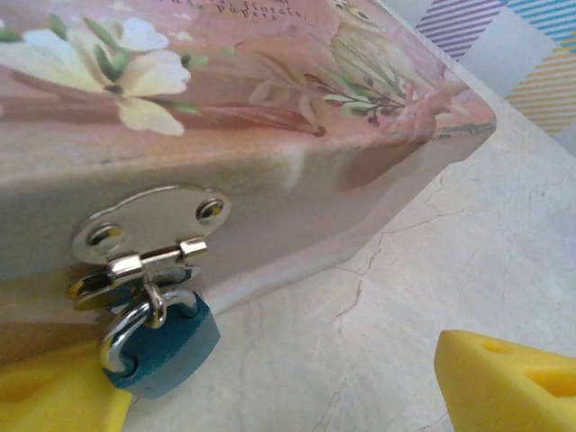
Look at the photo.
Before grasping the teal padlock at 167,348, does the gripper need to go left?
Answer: yes
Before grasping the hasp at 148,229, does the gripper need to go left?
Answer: yes
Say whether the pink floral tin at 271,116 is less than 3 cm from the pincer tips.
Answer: no
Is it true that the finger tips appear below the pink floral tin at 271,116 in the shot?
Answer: yes
